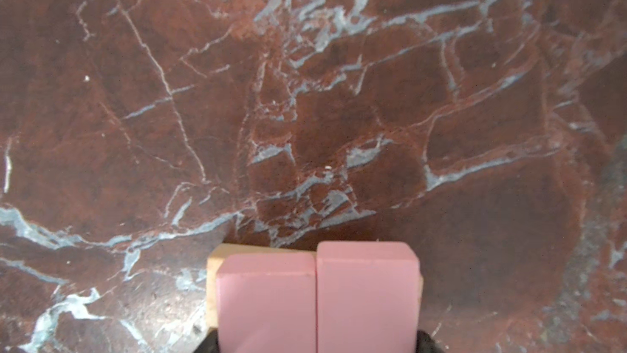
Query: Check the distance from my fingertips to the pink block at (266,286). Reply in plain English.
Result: The pink block at (266,286) is located 2.7 cm from the end effector's fingertips.
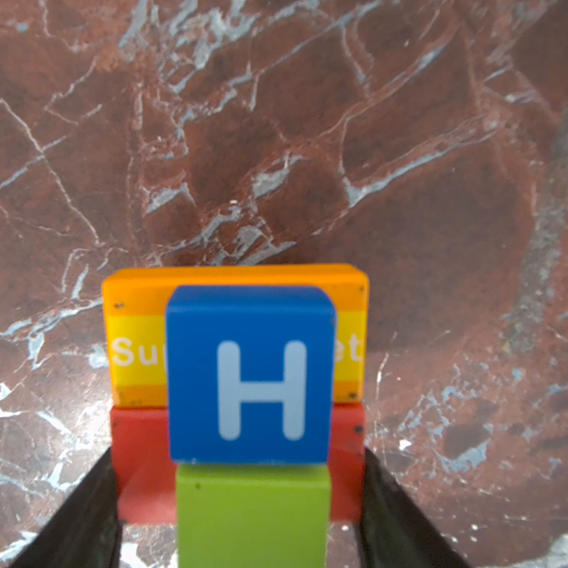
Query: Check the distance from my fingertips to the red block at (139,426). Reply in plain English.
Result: The red block at (139,426) is located 2.9 cm from the end effector's fingertips.
